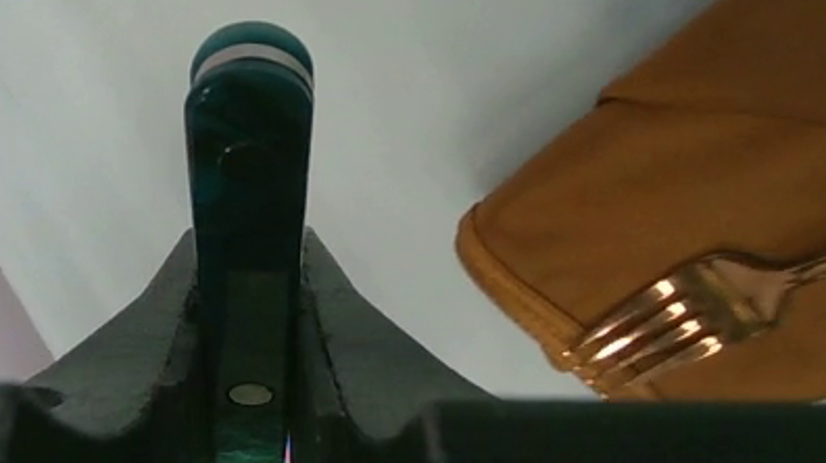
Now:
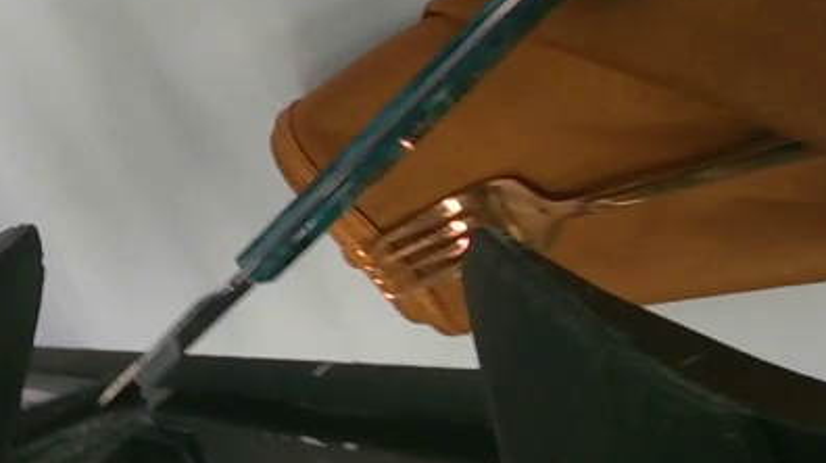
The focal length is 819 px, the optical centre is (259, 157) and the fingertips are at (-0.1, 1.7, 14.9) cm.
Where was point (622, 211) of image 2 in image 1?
out of view
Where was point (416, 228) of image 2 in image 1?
[626, 318]
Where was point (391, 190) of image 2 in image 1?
[590, 282]
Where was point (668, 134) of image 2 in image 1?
out of view
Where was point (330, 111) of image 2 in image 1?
[515, 210]
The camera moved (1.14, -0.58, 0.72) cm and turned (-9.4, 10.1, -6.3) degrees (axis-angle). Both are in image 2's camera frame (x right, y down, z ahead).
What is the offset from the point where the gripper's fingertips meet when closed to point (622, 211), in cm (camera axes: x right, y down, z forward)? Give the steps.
Same point in image 1: out of view, so can't triangulate
Estimated depth ≈ 19.5 cm
Right of the camera = (x − centre x) × depth / focal length = (622 − 259) × 19.5 / 819 = 8.6 cm
Down from the camera = (y − centre y) × depth / focal length = (211 − 157) × 19.5 / 819 = 1.3 cm
Offset = (right, down, depth) − fingertips = (8.6, 1.3, 19.5) − (-0.1, 1.7, 14.9) = (8.7, -0.4, 4.6) cm
Between the fingers? no
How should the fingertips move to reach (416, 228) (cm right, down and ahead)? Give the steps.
Same point in image 1: (626, 318)
Lens distortion: small, but the parallax is too slight for a reliable depth
Estimated depth ≈ 23.9 cm
Right of the camera = (x − centre x) × depth / focal length = (416 − 259) × 23.9 / 819 = 4.6 cm
Down from the camera = (y − centre y) × depth / focal length = (228 − 157) × 23.9 / 819 = 2.1 cm
Offset = (right, down, depth) − fingertips = (4.6, 2.1, 23.9) − (-0.1, 1.7, 14.9) = (4.7, 0.4, 9.0) cm
Between the fingers? no
